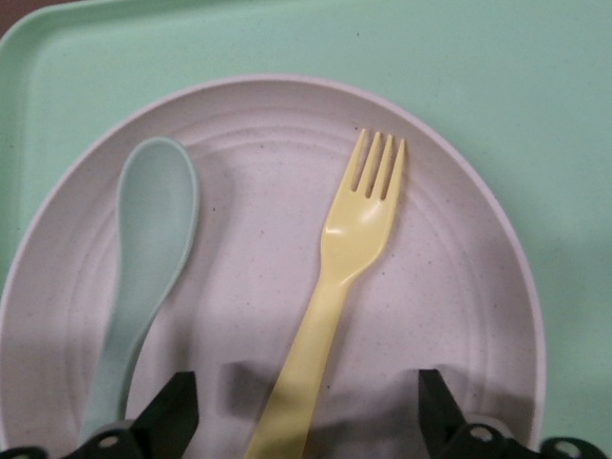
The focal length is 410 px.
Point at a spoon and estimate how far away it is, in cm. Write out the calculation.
Location: (157, 196)
Endpoints: (128, 394), (167, 138)
Size in pixels = √((167 − 128)² + (394 − 138)²) = 259 px
Physical size ≈ 10.0 cm
Depth = focal length × physical size / size in pixels = 410 × 10.0 / 259 = 15.8 cm
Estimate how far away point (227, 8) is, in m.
0.194
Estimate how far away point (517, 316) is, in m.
0.138
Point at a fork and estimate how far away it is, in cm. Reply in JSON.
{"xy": [359, 221], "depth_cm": 15.8}
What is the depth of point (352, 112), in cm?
15.7
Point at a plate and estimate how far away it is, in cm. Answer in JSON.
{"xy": [448, 303], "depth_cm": 15.5}
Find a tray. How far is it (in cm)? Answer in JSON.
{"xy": [539, 75], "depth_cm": 16.8}
